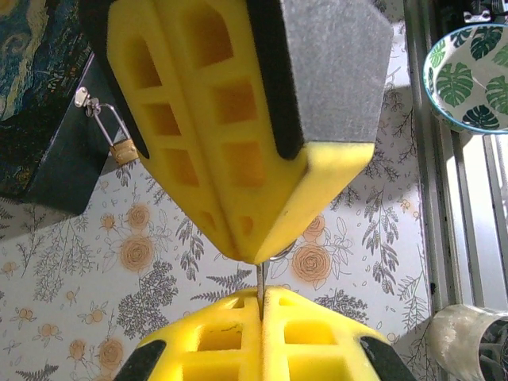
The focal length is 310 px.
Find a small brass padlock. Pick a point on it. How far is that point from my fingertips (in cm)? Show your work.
Where the fingertips would meet: at (262, 304), depth ≈ 9.4 cm
Small brass padlock: at (124, 152), depth ≈ 36.9 cm
Ahead = object depth − fingertip depth = 36.9 − 9.4 = 27.5 cm
Right of the fingertips ≈ -16.1 cm
Down from the fingertips ≈ -8.0 cm
Total distance = √(ahead² + right² + down²) = √(27.5² + (-16.1)² + (-8.0)²) = 32.9 cm
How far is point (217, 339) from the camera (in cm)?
7.3
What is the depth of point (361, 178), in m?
0.337
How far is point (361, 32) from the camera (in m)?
0.061
